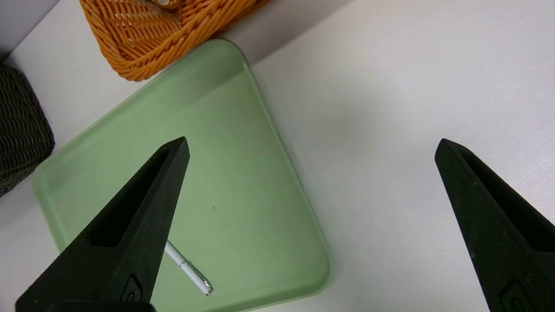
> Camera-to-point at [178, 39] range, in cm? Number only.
24.3
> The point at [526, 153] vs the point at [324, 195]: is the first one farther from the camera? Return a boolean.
False
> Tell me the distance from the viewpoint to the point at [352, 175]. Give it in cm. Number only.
28.9
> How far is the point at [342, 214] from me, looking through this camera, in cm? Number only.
29.7
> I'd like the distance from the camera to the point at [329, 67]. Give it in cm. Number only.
28.7
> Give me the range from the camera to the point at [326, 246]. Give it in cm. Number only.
30.3
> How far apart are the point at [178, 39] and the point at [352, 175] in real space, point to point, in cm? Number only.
18.2
